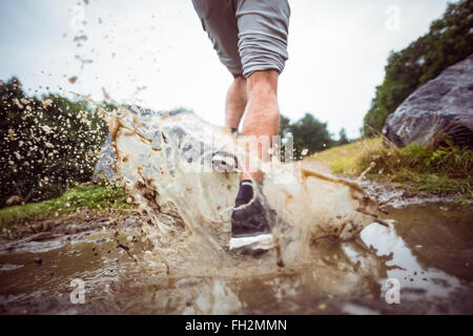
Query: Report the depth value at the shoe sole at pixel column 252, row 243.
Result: 55.9 centimeters.
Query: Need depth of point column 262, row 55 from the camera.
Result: 65.4 centimeters.
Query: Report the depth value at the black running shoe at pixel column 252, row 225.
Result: 57.8 centimeters.
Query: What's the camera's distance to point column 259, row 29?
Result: 66.3 centimeters.
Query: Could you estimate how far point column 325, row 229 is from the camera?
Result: 63.0 centimeters.
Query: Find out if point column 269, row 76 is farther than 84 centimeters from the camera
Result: No.
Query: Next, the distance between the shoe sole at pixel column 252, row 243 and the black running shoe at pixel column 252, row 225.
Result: 3.8 centimeters.
